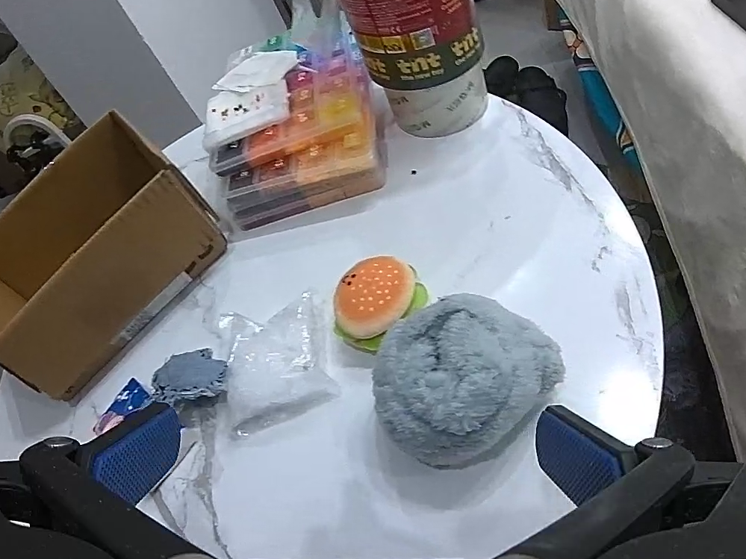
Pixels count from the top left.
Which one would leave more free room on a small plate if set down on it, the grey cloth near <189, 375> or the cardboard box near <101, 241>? the grey cloth
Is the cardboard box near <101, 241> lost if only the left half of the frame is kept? no
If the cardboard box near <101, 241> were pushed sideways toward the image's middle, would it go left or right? right
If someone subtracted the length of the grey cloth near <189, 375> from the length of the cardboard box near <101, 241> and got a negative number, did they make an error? yes
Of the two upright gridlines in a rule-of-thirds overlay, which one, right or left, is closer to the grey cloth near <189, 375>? left
